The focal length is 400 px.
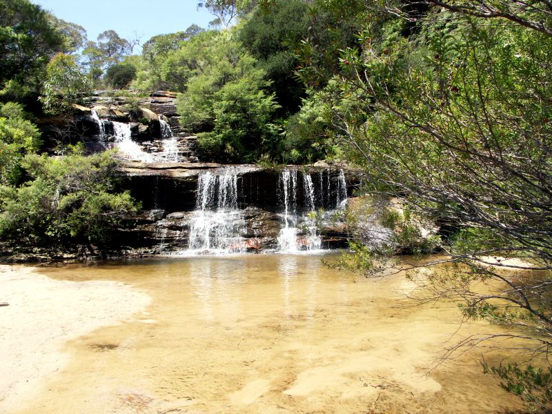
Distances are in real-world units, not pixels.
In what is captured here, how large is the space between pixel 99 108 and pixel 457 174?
75.7 ft

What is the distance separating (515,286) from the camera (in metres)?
3.01

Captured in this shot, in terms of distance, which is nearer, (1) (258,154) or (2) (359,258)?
(2) (359,258)

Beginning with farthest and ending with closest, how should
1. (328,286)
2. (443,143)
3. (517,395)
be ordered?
(328,286) > (517,395) > (443,143)

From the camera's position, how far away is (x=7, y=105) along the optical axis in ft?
57.8

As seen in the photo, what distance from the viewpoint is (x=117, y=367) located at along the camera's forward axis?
4.43m

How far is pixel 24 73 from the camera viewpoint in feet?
70.9

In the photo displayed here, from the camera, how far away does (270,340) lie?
525 centimetres

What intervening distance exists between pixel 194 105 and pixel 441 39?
69.0 feet

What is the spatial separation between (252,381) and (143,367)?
1256 mm

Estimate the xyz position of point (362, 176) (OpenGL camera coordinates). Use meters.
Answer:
(0.88, 0.31, -4.08)

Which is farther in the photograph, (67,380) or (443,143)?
(67,380)

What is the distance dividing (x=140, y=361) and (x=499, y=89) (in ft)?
14.7

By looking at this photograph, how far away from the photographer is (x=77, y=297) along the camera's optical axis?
7430mm

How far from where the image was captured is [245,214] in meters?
16.1

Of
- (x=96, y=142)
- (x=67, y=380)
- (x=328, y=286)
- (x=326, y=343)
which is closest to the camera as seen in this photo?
(x=67, y=380)

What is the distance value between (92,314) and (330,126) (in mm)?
4934

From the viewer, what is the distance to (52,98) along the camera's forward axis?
1972cm

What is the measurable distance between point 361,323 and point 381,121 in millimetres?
3300

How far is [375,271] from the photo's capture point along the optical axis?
12.1 ft

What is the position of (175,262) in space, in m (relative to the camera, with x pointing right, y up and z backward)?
(-3.11, -1.72, -12.48)

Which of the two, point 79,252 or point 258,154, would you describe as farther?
point 258,154

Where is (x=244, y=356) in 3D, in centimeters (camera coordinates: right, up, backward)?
(-37, -176, -473)
